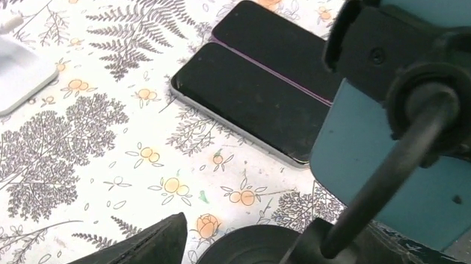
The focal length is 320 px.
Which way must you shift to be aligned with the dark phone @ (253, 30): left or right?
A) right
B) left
B
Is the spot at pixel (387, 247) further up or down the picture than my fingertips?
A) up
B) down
B
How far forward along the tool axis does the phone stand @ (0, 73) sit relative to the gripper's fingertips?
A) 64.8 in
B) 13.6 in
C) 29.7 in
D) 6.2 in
D
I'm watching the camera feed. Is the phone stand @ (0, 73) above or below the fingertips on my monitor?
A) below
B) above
B
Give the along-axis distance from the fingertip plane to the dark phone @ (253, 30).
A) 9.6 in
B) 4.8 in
A
